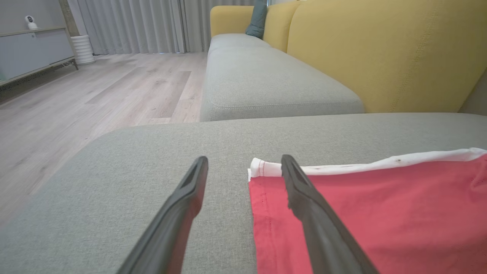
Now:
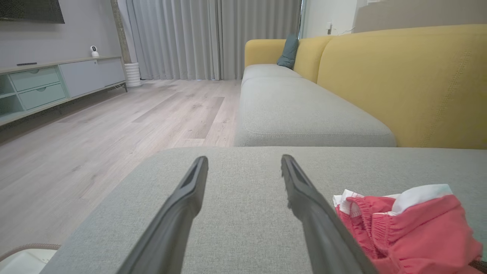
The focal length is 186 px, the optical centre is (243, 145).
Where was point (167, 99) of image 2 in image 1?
[126, 75]
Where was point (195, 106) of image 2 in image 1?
[158, 82]
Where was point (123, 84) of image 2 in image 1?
[72, 61]
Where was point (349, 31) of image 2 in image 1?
out of view
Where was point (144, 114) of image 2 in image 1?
[99, 94]
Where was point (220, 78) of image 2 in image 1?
[186, 51]
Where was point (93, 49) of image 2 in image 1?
[29, 20]
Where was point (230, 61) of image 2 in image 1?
[195, 31]
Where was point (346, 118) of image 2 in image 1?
[316, 86]
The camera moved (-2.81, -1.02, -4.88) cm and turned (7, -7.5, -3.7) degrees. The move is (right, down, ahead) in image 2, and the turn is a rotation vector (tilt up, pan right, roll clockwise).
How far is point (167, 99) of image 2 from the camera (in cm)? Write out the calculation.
Match in image 1: (126, 75)
Lens distortion: small
With the camera's turn undone = (126, 75) rotated by (-7, 7.5, 3.7) degrees = (165, 98)
Disparity in x = 165 - 167 = -2 px, too small to triangulate
Estimated depth ≈ 233.2 cm
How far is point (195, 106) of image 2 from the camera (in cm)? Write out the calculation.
Match in image 1: (158, 82)
Lens distortion: small
With the camera's turn undone = (158, 82) rotated by (-7, 7.5, 3.7) degrees = (191, 105)
Disparity in x = 191 - 195 = -4 px, too small to triangulate
Estimated depth ≈ 205.7 cm
